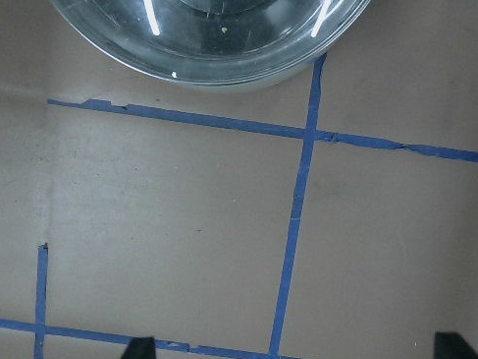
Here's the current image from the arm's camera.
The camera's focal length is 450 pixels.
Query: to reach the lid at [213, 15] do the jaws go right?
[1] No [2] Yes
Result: 1
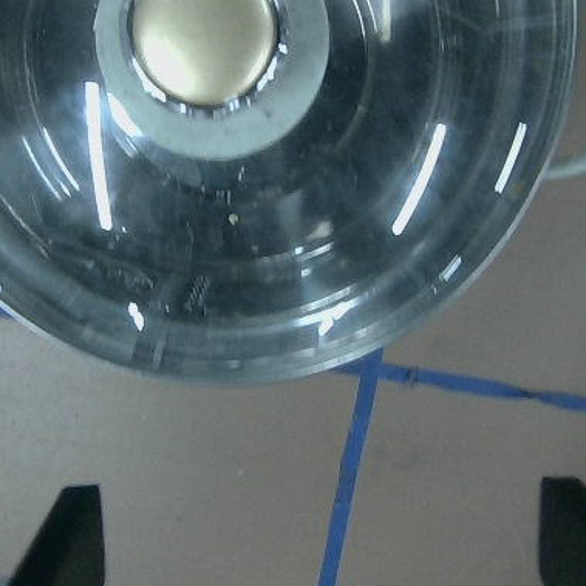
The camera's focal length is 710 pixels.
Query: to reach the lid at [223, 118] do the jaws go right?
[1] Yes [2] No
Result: 2
